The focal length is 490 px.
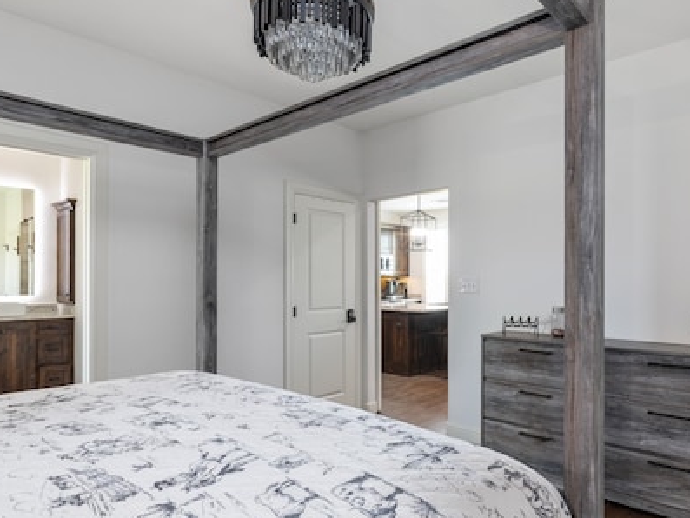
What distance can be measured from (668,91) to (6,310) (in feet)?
16.5

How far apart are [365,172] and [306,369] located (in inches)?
73.3

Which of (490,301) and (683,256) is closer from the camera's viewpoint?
(683,256)

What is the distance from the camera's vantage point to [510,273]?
3.43m

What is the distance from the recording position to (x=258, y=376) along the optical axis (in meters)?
3.71

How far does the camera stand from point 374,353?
4.56 metres

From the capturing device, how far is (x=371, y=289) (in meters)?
4.56

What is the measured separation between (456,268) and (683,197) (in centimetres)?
161

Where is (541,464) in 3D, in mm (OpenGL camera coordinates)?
(1199, -1254, -2789)

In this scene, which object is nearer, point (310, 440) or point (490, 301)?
point (310, 440)

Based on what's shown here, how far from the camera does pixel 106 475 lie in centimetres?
119

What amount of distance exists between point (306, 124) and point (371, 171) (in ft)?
7.21

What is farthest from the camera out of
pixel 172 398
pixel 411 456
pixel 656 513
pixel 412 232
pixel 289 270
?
pixel 412 232

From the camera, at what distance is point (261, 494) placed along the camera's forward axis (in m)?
1.05

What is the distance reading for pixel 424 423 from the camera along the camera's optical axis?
4.07 m

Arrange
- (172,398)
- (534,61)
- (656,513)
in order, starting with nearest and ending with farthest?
(172,398) → (656,513) → (534,61)

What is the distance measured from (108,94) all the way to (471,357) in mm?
2977

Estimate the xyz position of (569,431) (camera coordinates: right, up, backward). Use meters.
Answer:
(0.65, -0.50, -1.32)

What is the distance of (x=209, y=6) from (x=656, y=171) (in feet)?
8.67

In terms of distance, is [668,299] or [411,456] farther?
[668,299]

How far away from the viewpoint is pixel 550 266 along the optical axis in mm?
3206

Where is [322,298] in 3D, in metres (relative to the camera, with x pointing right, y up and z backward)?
(-0.17, -0.35, -4.21)

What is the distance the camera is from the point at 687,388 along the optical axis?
2.28 metres
